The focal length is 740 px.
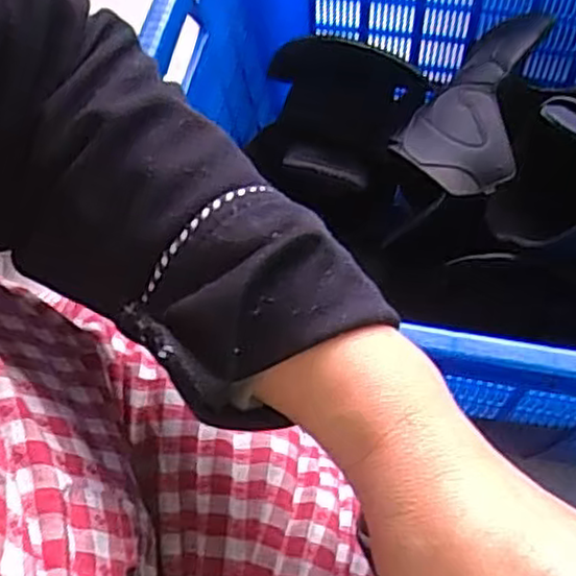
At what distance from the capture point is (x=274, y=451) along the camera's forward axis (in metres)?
0.359

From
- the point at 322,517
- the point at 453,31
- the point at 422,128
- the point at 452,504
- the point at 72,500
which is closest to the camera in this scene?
the point at 452,504

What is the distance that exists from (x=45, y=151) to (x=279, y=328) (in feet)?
0.346

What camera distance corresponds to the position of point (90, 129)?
0.275m

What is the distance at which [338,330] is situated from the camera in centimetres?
26.0

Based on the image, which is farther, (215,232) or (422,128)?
(422,128)

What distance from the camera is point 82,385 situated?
337mm

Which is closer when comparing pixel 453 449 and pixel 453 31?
pixel 453 449

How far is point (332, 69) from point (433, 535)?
2.177ft

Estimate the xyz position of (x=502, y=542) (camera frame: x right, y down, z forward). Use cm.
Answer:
(6.5, 7.7, 22.2)

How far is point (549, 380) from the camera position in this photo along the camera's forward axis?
1.499 ft

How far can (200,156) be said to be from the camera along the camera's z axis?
0.940 ft

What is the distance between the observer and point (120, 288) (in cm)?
29.9

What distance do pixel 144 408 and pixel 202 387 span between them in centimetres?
12.4

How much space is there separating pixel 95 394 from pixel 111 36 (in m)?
0.157

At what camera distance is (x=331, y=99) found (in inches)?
33.57

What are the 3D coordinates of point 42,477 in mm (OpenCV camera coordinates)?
(-84, 65, 260)

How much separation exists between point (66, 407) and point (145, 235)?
0.084m

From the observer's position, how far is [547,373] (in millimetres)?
454

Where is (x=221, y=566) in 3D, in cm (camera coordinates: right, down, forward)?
(-2.8, 11.9, 32.2)

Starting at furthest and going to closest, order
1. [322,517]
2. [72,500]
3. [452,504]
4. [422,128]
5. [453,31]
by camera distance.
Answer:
[453,31], [422,128], [322,517], [72,500], [452,504]

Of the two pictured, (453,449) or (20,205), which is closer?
(453,449)

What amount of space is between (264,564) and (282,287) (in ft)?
0.454
